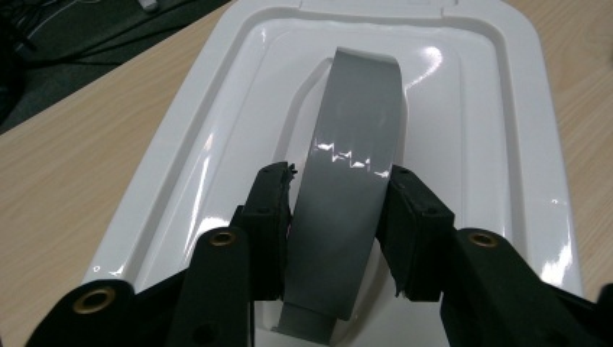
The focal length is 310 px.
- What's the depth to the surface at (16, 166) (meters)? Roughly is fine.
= 0.32
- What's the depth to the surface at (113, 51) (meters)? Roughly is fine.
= 1.39
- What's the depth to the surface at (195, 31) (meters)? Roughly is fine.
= 0.39
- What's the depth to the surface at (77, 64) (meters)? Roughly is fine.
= 1.37
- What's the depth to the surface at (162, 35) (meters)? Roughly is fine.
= 1.40
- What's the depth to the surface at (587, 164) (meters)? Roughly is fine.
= 0.26
